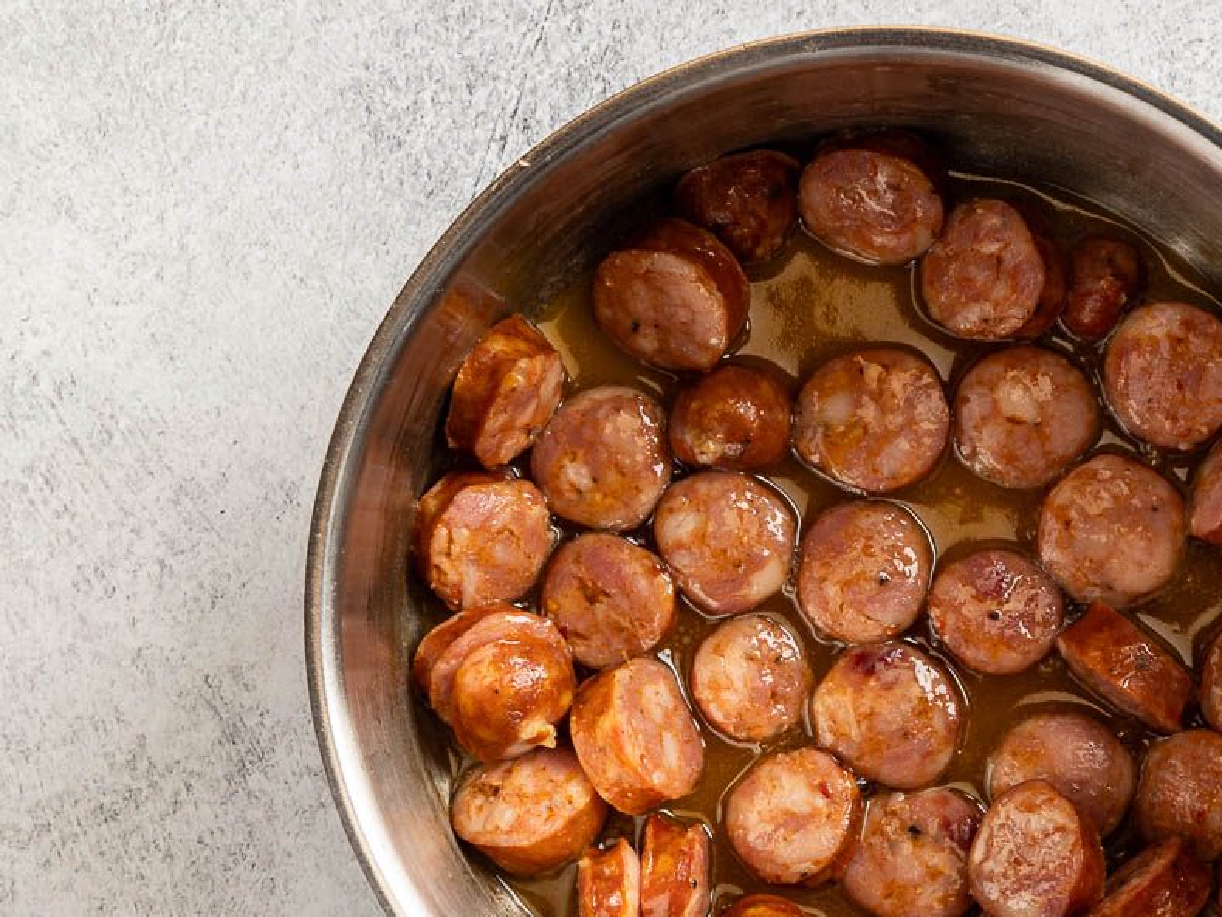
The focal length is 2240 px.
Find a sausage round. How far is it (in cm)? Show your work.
Location: (635, 736)
Opposite edges: (614, 668), (659, 807)
Size in pixels = sqrt((659 - 614)^2 + (807 - 668)^2) = 146 px
Real size: about 2.8 cm
Distance = focal length * real size / size in pixels = 2240 * 2.8 / 146 = 43.0 cm
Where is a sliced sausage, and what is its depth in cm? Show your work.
Location: (872, 419)
Opposite edges: (793, 437), (947, 401)
Size in pixels = sqrt((947 - 793)^2 + (437 - 401)^2) = 158 px
Real size: about 3.1 cm
Distance = focal length * real size / size in pixels = 2240 * 3.1 / 158 = 43.9 cm
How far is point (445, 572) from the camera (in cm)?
43.2
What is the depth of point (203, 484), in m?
0.456
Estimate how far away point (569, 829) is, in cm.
43.2
